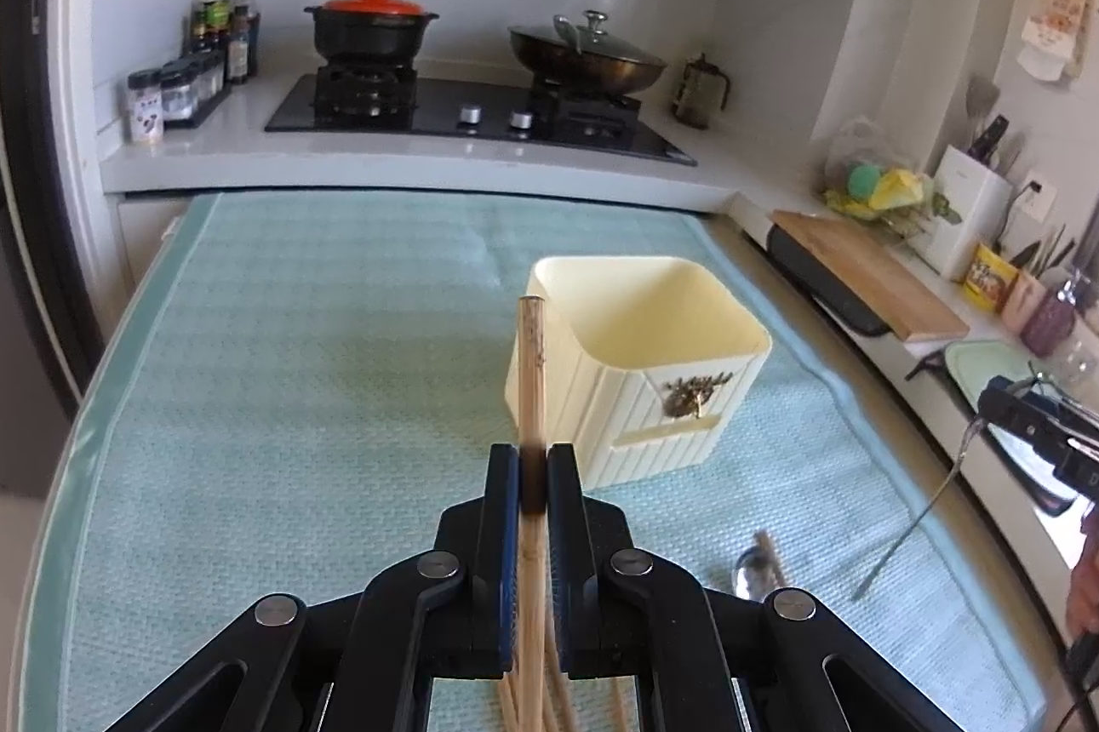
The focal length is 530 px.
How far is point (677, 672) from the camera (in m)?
0.05
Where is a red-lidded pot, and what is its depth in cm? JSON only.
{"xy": [372, 25], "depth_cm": 75.7}
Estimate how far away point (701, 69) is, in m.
1.16
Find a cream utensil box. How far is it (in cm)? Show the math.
Location: (651, 351)
Edge pixels: (641, 257), (670, 469)
Apparent size = √((670 - 641)² + (469 - 257)²) = 214 px
True size ≈ 17.3 cm
Depth = focal length · true size / apparent size = 530 · 17.3 / 214 = 42.8 cm
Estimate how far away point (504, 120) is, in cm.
88.9
